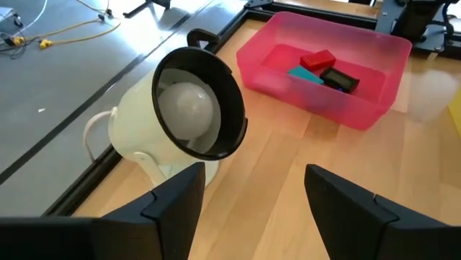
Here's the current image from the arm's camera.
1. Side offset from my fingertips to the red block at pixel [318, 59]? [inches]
Right 6.2in
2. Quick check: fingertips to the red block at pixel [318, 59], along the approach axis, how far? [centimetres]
38.7cm
